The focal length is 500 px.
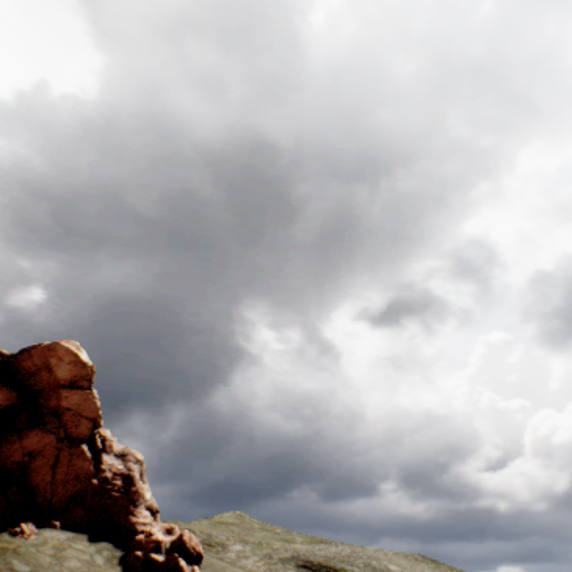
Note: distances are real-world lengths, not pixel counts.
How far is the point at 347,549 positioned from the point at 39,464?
3296 centimetres

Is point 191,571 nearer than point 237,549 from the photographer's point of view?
Yes

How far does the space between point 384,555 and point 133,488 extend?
3656 centimetres

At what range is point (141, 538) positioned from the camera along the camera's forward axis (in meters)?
21.8

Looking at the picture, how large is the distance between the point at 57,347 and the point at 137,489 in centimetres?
770

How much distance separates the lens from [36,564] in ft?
60.3

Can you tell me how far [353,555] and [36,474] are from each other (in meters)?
31.7

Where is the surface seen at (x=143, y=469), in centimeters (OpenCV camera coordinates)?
(-713, 974, 2684)

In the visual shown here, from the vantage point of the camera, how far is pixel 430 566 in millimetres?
54076

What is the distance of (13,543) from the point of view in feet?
62.7

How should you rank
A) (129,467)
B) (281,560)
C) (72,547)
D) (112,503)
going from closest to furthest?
1. (72,547)
2. (112,503)
3. (129,467)
4. (281,560)

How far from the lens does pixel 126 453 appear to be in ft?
88.8

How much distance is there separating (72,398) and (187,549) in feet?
27.5

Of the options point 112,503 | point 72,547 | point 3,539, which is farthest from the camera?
point 112,503

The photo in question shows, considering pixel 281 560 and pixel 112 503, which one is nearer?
pixel 112 503

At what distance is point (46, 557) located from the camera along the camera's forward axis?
19023 millimetres

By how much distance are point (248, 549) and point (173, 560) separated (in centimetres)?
2880

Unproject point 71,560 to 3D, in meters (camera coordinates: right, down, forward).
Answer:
(-7.76, 10.35, 19.42)

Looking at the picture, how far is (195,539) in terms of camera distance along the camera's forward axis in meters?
22.5

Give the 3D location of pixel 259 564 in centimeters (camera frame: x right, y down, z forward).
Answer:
(-193, 2373, 4156)

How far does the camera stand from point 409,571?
43105 mm

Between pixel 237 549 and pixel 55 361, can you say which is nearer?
pixel 55 361

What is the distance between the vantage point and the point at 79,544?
69.1 ft
